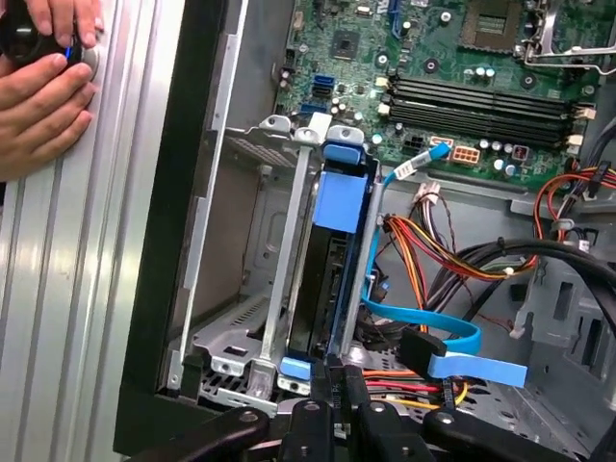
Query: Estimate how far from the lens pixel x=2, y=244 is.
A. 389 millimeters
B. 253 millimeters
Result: A.
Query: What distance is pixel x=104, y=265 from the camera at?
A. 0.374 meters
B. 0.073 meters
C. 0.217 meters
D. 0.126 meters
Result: A.
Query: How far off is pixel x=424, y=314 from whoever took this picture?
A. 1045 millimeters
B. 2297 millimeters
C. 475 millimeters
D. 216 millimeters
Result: D.
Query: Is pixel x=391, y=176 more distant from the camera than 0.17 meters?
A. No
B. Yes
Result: B.
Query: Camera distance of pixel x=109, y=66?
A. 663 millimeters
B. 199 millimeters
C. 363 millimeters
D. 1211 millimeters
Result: C.
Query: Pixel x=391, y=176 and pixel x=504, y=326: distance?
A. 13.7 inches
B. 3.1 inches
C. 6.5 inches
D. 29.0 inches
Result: C.
